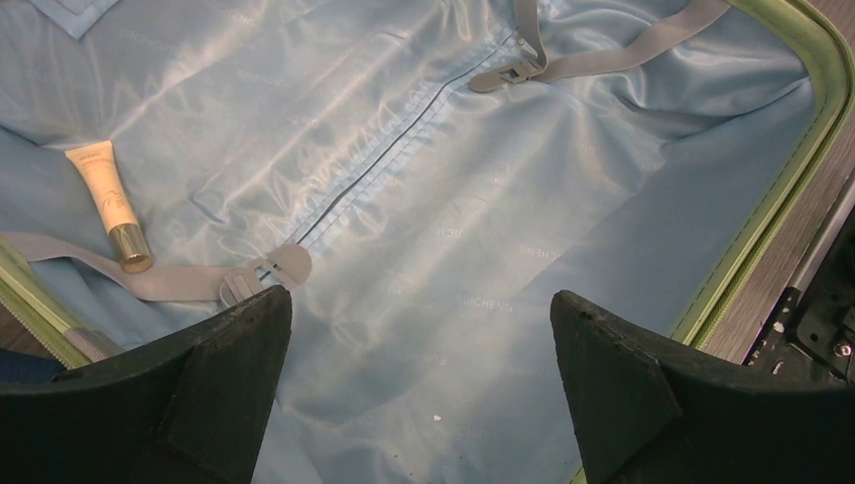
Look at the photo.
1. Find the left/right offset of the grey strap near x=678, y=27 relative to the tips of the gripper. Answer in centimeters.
Right: 18.3 centimeters
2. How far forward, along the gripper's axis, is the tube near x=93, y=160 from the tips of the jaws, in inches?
~6.4 inches
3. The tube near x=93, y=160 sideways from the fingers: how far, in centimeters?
Left: 23.8 centimeters
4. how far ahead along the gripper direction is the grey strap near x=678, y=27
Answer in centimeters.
~23.6 centimeters
